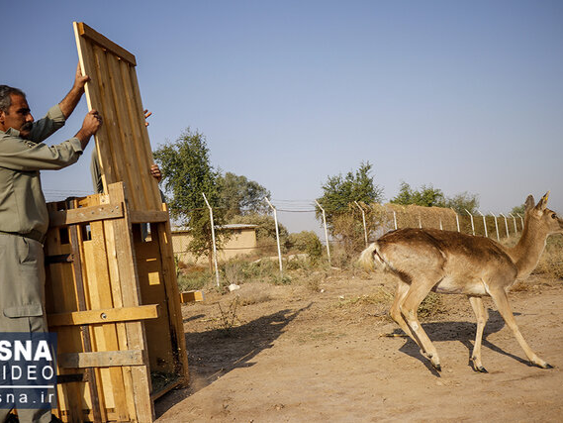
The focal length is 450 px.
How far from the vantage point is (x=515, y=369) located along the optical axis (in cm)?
527

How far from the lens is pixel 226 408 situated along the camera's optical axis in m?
4.63

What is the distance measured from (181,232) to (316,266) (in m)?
5.95

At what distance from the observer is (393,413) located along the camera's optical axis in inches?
164

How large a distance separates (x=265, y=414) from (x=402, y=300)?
2656mm

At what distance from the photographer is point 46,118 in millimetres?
4649

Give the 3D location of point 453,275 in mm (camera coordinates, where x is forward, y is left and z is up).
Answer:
(5890, -2279, -852)

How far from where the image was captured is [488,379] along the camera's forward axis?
16.2 ft

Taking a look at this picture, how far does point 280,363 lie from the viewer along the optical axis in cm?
637

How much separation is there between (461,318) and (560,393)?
166 inches

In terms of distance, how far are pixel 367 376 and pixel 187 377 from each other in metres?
2.22

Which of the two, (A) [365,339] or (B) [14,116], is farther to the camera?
(A) [365,339]

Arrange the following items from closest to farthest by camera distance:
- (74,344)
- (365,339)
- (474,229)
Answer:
(74,344) < (365,339) < (474,229)

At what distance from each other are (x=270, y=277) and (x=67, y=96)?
42.9ft

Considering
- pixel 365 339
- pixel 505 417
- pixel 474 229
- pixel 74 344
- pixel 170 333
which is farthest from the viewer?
pixel 474 229

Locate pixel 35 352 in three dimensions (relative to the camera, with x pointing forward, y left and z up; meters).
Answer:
(4.02, 2.22, -1.26)

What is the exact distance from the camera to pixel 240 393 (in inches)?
200

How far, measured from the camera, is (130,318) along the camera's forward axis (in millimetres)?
4302

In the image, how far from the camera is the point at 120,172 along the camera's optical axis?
16.4 ft

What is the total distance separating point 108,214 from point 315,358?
3.70 meters

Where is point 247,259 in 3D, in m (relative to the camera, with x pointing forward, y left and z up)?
(29.73, 2.24, -3.17)

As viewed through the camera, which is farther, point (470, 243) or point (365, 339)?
point (365, 339)
